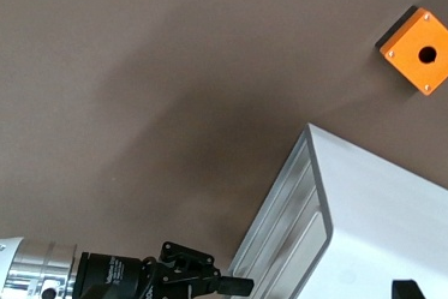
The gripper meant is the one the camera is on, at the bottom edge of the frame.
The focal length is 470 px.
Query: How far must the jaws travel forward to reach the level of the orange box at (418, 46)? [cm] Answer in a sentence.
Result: In the gripper's forward direction, the gap from the tips to the orange box at (418, 46) measures 40.0 cm.
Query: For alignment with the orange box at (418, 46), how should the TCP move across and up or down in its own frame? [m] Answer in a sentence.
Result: To center the orange box at (418, 46) on the tool axis, the gripper moves 0.171 m right and 0.102 m up.
